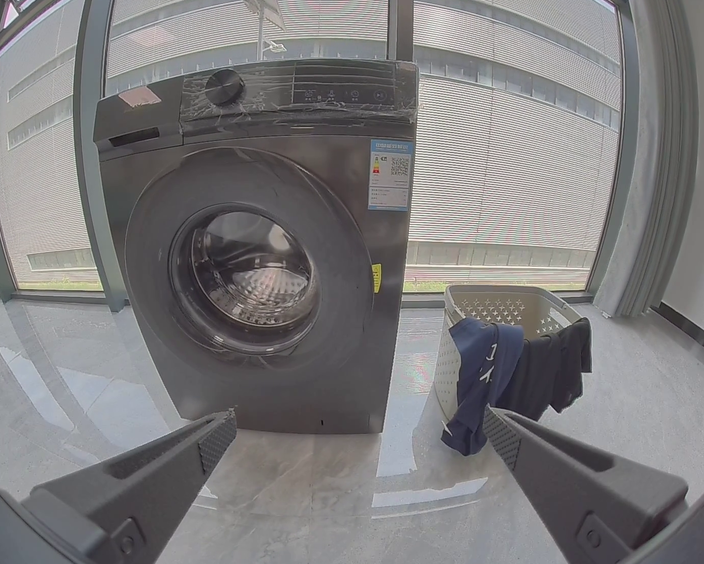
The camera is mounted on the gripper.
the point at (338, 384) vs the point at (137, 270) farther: the point at (338, 384)
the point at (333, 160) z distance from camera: 38.3 centimetres
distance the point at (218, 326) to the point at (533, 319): 93.3 centimetres
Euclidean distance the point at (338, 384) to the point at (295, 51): 123.9 centimetres
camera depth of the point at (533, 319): 77.9 centimetres
